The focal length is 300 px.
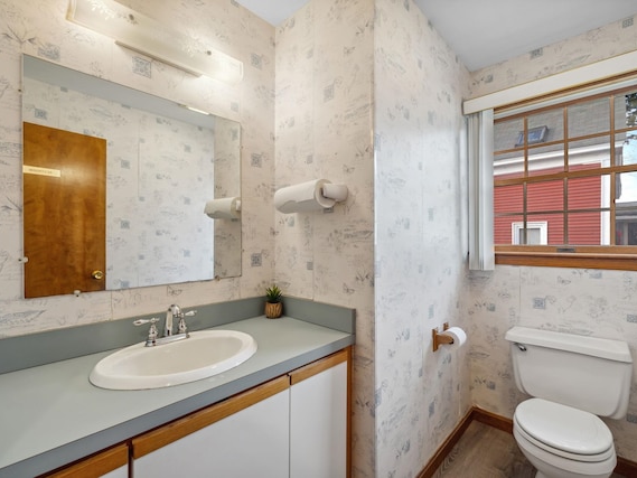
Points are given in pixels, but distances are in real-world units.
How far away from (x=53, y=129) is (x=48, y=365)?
2.64 ft

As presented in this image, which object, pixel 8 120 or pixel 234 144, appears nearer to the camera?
pixel 8 120

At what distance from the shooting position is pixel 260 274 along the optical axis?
5.43 ft

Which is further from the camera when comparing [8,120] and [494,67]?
[494,67]

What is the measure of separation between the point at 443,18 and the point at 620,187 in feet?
4.53

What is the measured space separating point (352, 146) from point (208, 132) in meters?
0.69

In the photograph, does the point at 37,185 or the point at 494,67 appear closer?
the point at 37,185

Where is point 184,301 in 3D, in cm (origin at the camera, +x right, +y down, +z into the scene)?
(-60, 28, 137)

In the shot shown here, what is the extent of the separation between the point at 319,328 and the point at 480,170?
1471mm

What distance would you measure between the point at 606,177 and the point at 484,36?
3.59ft

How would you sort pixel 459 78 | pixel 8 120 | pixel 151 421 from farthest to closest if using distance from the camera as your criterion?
pixel 459 78
pixel 8 120
pixel 151 421

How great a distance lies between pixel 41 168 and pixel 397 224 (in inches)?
54.1

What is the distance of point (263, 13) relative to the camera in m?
1.63

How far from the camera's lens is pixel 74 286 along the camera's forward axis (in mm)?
1115

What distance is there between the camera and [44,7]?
1064 millimetres

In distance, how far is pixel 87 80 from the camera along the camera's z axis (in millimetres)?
1150

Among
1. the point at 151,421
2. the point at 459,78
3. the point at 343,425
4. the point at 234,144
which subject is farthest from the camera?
the point at 459,78

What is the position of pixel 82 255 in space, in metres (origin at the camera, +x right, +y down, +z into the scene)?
(-0.87, 0.06, 1.14)

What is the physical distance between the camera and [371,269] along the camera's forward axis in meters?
1.26

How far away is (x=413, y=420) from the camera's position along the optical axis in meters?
1.49

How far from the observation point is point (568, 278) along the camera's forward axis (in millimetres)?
1711

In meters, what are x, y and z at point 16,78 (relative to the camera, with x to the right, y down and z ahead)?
(-0.99, -0.53, 1.02)

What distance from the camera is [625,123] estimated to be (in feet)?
5.36
